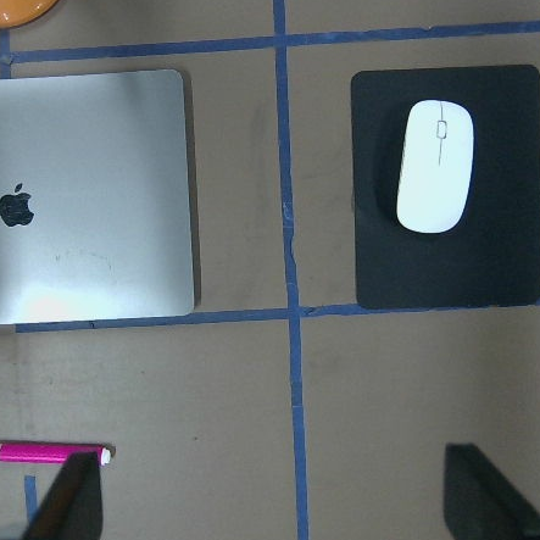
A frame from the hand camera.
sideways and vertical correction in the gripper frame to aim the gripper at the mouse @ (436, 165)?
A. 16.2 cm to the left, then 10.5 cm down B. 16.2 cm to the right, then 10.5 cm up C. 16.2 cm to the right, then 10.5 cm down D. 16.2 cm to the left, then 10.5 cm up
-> B
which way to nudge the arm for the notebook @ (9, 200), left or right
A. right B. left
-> B
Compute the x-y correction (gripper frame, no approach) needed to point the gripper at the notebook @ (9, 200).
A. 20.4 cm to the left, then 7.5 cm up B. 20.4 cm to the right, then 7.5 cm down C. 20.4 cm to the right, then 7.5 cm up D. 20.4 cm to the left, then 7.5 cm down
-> A
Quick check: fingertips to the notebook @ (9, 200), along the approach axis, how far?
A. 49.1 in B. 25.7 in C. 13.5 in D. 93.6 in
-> C
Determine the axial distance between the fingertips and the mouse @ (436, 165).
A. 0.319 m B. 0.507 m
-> A
